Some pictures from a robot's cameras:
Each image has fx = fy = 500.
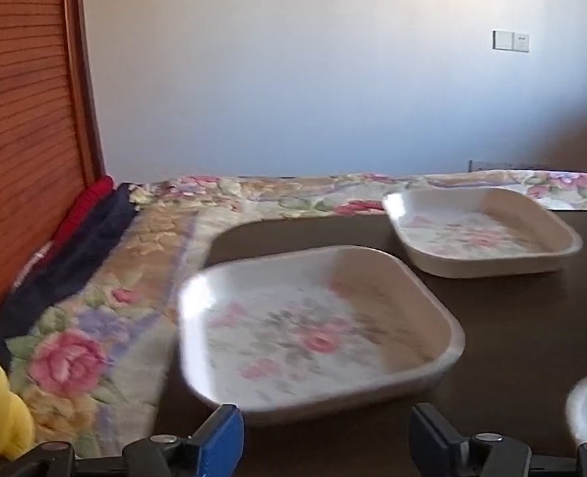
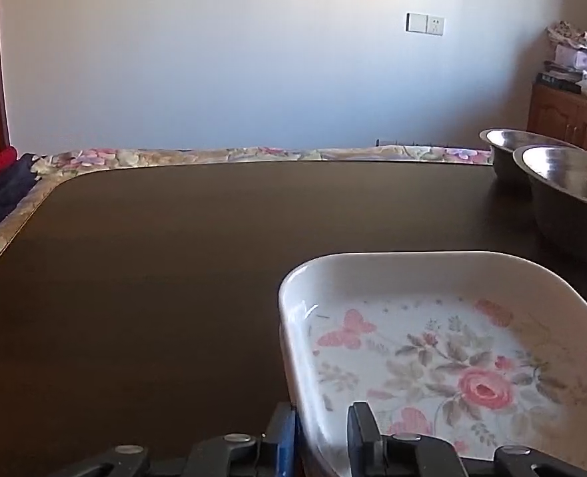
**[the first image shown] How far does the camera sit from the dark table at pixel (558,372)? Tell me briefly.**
242 mm, roughly.

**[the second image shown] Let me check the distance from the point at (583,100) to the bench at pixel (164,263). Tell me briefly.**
approx 2041 mm

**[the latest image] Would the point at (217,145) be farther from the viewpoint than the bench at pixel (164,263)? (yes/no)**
Yes.

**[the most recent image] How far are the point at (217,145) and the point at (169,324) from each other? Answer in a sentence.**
I get 1998 mm.

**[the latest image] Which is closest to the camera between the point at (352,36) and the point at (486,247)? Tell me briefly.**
Closer: the point at (486,247)

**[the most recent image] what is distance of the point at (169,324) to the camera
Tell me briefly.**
Depth: 253 mm.

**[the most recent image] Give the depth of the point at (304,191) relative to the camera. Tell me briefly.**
Looks like 426 mm.

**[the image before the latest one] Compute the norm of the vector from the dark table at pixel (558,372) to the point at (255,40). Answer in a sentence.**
That's roughly 1977 mm.

